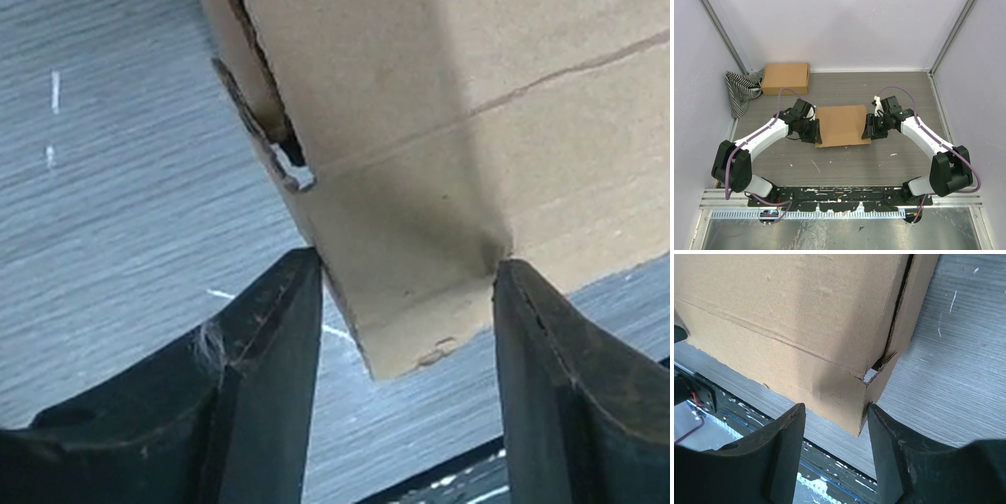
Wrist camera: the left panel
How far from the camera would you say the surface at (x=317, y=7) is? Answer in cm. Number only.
10.7
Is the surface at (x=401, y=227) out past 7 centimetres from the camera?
Yes.
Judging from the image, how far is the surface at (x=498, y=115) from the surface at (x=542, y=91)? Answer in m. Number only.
0.008
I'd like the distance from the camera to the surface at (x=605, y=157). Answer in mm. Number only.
134
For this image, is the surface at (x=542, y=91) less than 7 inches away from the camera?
Yes.
